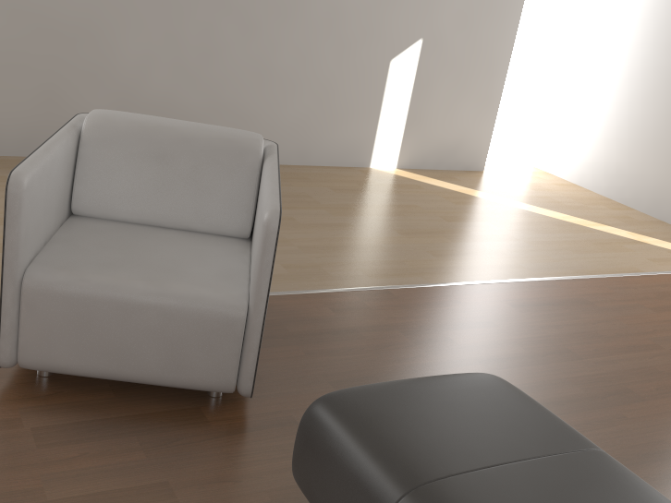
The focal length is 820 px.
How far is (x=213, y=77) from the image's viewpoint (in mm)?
5015

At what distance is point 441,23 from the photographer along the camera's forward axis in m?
5.68

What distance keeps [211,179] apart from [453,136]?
3579 millimetres

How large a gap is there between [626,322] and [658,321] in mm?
201

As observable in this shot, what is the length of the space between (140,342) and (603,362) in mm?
1931

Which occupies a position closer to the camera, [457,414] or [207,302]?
[457,414]

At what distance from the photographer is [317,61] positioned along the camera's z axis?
17.5ft

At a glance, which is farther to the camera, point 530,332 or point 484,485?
point 530,332

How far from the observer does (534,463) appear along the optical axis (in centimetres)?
188

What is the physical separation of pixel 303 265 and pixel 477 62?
2865 mm

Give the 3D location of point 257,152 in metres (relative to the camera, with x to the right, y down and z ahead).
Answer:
(-0.28, -0.35, 2.88)

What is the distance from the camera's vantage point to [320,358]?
2942 millimetres

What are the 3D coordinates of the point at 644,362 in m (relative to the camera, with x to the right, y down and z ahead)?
(1.27, 0.46, 3.43)

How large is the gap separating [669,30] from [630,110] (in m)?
0.61

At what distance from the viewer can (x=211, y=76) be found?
500cm

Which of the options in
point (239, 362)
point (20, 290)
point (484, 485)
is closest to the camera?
point (484, 485)

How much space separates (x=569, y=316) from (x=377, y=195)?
174 centimetres

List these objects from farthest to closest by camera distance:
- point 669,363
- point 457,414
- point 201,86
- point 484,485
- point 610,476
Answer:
point 201,86, point 669,363, point 457,414, point 610,476, point 484,485

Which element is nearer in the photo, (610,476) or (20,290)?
(610,476)

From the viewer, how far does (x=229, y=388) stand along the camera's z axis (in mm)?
2456

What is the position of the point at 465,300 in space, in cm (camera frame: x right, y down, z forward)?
(59, 22, 373)

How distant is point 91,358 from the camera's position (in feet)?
7.80

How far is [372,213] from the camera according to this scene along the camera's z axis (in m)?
4.77
